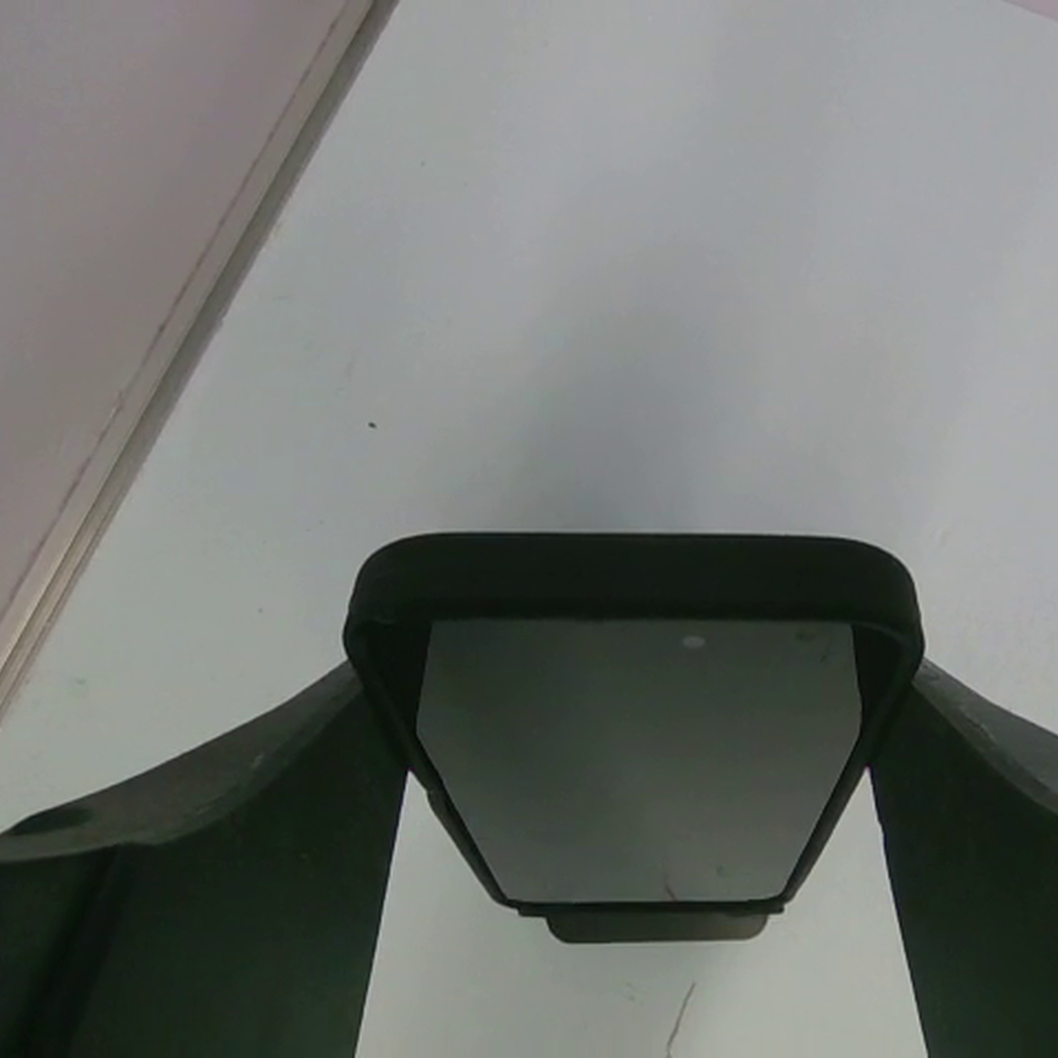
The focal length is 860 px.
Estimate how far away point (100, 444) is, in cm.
32.8
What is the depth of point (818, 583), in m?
0.105
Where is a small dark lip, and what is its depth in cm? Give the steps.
Location: (664, 929)
Edge pixels: (549, 926), (763, 926)
Size in the image = 763 - 549 = 214 px
Physical size ≈ 6.6 cm
Distance = focal length * physical size / size in the image = 860 * 6.6 / 214 = 26.5 cm
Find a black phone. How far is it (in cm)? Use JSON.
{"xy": [635, 763], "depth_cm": 13.9}
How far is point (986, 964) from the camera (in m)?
0.089
